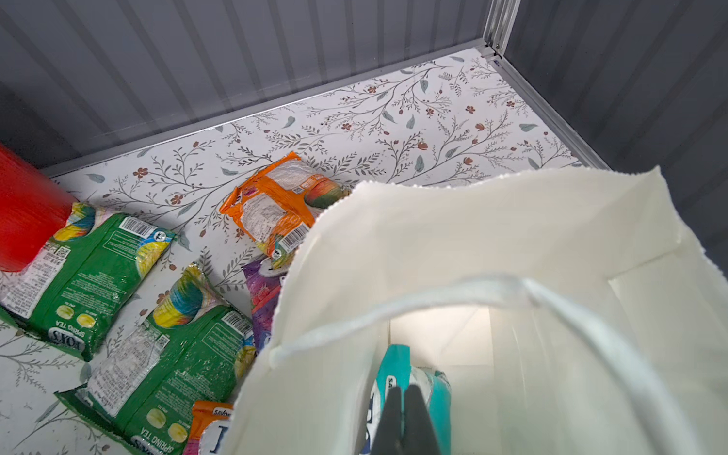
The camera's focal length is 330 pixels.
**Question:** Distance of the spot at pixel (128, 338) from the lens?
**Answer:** The z-distance from the camera to the spot at pixel (128, 338) is 0.373 m.

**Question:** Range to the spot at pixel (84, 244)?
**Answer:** The spot at pixel (84, 244) appears at a camera distance of 0.414 m.

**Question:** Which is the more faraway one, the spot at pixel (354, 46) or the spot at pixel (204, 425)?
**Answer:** In this photo, of the spot at pixel (354, 46) and the spot at pixel (204, 425), the more distant one is the spot at pixel (354, 46).

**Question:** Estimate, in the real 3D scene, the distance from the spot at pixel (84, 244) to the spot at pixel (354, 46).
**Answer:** Straight-line distance, the spot at pixel (84, 244) to the spot at pixel (354, 46): 0.464 m.

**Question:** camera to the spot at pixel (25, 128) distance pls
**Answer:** From the viewpoint of this photo, the spot at pixel (25, 128) is 0.498 m away.

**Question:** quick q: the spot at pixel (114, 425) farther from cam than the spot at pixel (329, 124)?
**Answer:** no

